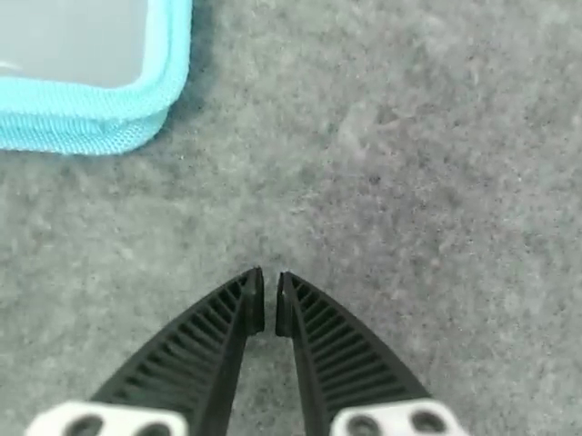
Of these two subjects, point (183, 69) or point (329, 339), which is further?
point (183, 69)

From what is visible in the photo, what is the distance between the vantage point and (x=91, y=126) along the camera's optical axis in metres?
0.130

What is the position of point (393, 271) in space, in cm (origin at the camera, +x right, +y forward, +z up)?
(3.3, 14.7, -1.9)

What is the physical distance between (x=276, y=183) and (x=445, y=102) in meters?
0.074

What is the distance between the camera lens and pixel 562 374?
0.150 meters

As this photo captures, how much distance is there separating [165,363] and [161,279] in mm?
50

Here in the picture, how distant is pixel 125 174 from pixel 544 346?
16.1 cm

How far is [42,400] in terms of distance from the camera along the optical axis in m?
0.126

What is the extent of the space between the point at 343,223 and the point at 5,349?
0.379ft

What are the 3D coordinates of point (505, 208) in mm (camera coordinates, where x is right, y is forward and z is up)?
(78, 157, 4)

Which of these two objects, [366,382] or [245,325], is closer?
[366,382]

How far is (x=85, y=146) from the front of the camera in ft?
0.440

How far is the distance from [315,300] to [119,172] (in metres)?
0.080

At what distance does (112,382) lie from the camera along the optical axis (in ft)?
0.272

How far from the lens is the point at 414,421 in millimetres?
75

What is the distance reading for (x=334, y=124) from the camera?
153 mm

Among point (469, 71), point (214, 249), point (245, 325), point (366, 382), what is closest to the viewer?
point (366, 382)

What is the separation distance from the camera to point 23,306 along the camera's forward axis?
130 mm

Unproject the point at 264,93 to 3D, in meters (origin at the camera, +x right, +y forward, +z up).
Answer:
(-0.013, 0.151, 0.046)

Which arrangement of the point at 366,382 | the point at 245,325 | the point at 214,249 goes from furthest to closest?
the point at 214,249 > the point at 245,325 > the point at 366,382

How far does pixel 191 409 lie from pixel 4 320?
0.286ft

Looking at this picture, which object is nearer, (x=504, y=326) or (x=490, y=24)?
(x=504, y=326)

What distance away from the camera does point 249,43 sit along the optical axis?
154 millimetres
